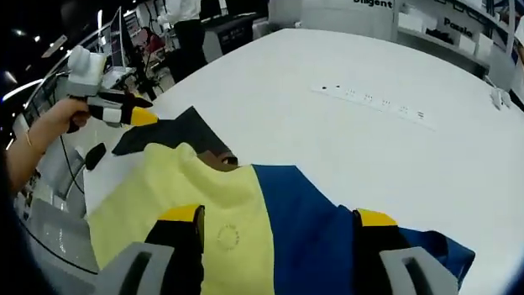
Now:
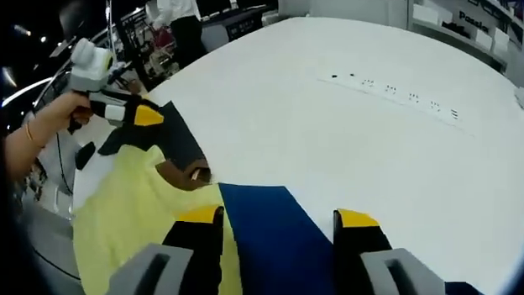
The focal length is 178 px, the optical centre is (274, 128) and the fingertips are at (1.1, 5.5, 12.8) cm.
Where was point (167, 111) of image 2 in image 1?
[189, 115]
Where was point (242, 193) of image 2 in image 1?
[270, 172]
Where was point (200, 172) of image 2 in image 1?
[228, 161]
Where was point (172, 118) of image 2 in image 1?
[194, 120]
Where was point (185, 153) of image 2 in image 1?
[212, 147]
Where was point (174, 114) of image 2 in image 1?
[196, 117]
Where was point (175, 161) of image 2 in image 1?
[211, 151]
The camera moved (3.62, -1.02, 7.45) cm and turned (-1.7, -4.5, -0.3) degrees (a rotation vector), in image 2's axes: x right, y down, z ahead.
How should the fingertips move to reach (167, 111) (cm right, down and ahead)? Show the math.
In image 1: (189, 115)
Lens distortion: too large to triangulate
Depth by eye ≈ 27.7 cm
Right of the camera ≈ -19.2 cm
Down from the camera ≈ -3.2 cm
From the fingertips = (right, down, depth) - fingertips = (-19.2, -3.2, 27.7) - (1.1, 5.5, 12.8) = (-20.3, -8.7, 14.9) cm
Would the fingertips close on that exact spot? no
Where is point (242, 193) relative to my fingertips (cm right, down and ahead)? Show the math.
In image 1: (270, 172)
Lens distortion: small
With the camera's turn undone = (270, 172) rotated by (1.7, 4.5, 0.3) degrees = (284, 166)
Disparity in x = 284 - 242 = 42 px
Pixels from centre = 284 - 274 = 10 px
Depth = (focal length × move right - pixels from centre × move ahead) / disparity = (178 × 3.62 - 10 × 7.45) / 42 = (644.36 - 74.5) / 42 = 569.86 / 42 = 13.6 cm
Right of the camera ≈ -2.6 cm
Down from the camera ≈ 5.3 cm
From the fingertips = (right, down, depth) - fingertips = (-2.6, 5.3, 13.6) - (1.1, 5.5, 12.8) = (-3.7, -0.2, 0.8) cm
Would the fingertips close on that exact spot? maybe
